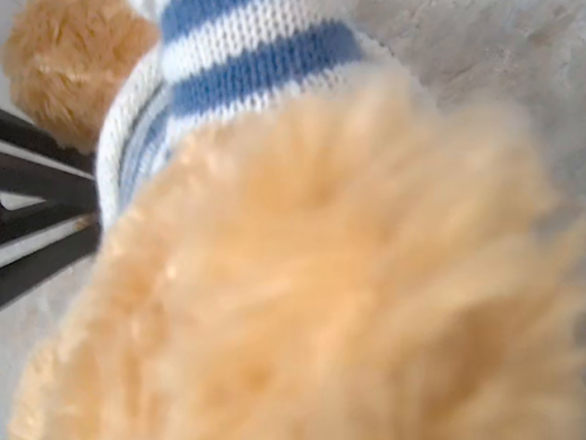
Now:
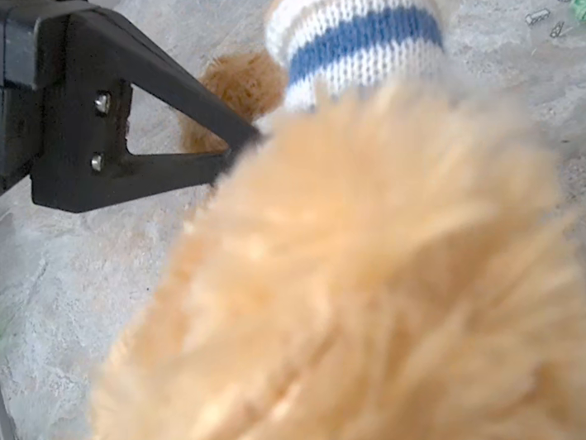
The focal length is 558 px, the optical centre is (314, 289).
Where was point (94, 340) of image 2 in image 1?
[5, 434]
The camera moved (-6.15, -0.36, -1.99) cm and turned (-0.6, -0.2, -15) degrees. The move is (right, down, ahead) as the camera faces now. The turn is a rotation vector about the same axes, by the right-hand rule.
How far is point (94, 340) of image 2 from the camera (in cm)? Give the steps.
Same point in image 1: (5, 434)
Lens distortion: small, but non-square pixels can throw off triangulation
Estimated depth ≈ 37.9 cm
